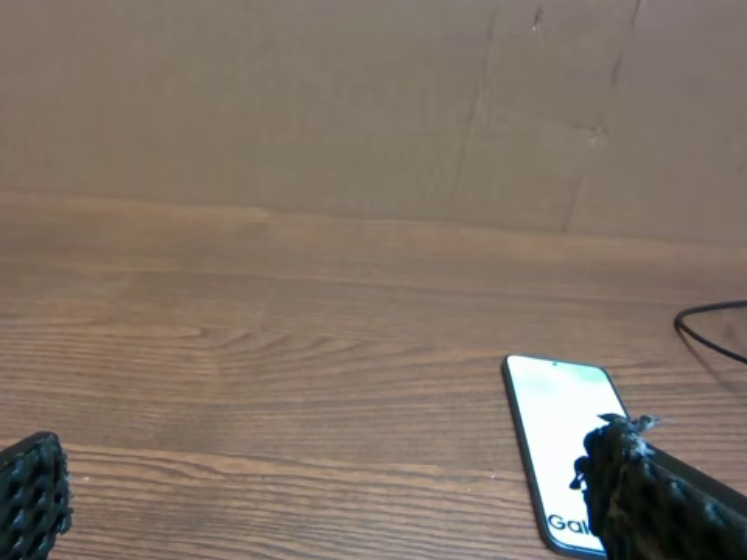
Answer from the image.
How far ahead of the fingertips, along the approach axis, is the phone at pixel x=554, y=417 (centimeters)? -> 19
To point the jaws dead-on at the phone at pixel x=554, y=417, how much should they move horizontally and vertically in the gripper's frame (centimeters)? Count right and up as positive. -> +16, -16
